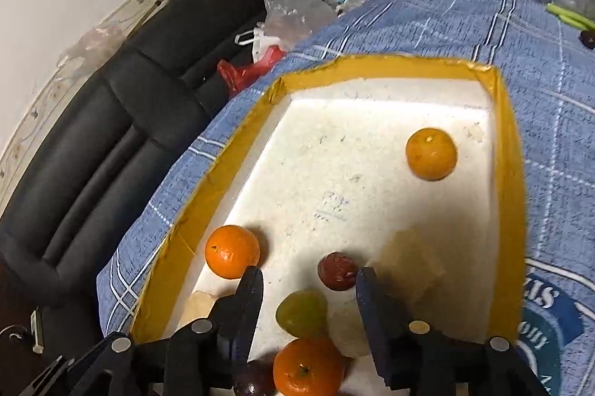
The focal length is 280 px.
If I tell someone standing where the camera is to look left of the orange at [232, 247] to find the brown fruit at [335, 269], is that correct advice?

no

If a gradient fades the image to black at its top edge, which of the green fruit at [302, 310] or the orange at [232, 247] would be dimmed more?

the orange

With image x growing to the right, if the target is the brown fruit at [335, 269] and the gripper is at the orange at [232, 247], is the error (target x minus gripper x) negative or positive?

positive

